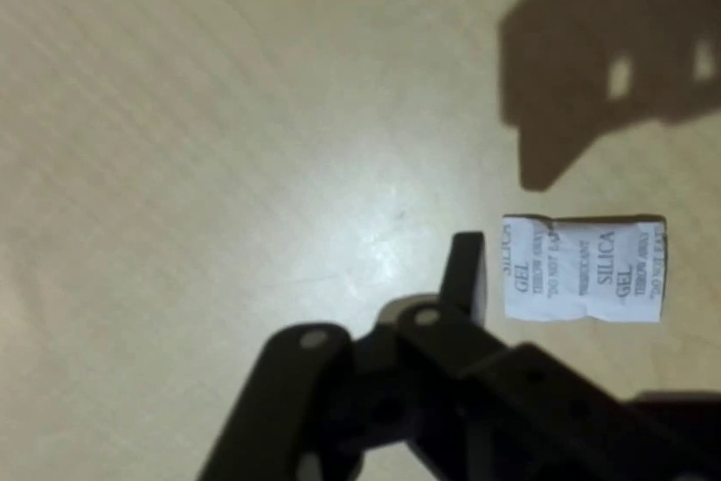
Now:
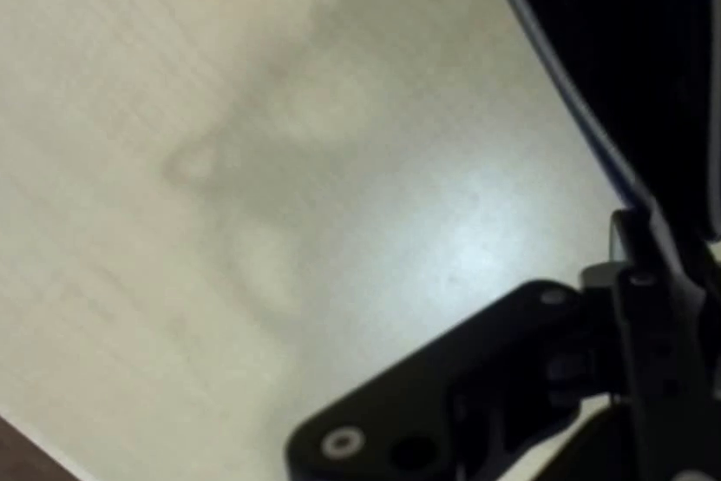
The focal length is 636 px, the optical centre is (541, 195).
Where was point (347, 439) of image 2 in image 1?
on the gripper
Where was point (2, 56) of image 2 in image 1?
out of view
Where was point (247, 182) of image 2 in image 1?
[83, 81]
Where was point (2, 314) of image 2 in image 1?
out of view
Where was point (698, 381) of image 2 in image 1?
on the gripper
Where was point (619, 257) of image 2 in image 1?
on the gripper
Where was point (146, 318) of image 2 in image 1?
out of view
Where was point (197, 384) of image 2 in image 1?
out of view
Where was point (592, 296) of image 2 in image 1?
on the gripper
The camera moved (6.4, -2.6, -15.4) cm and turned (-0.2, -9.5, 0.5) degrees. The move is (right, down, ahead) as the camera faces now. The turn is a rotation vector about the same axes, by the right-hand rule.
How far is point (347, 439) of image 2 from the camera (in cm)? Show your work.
Same point in image 1: it moves with the camera, so can't triangulate
Depth by eye ≈ 8.5 cm
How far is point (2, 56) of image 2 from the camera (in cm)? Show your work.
Same point in image 1: out of view, so can't triangulate
Depth by eye ≈ 35.8 cm
